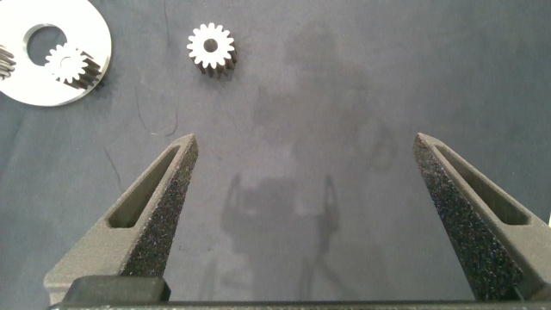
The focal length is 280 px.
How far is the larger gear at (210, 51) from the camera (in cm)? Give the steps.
True size ≈ 4.8 cm
Endpoints: (194, 61), (232, 38)
Size in the image = √((232 - 194)² + (61 - 38)²) = 44 px
Depth = focal length × true size / size in the image = 280 × 4.8 / 44 = 30.5 cm
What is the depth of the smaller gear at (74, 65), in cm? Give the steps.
True size ≈ 3.7 cm
Endpoints: (64, 83), (82, 52)
Size in the image = √((82 - 64)² + (83 - 52)²) = 36 px
Depth = focal length × true size / size in the image = 280 × 3.7 / 36 = 28.8 cm
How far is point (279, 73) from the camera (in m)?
0.33
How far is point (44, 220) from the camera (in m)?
0.31
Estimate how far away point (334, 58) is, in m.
0.33
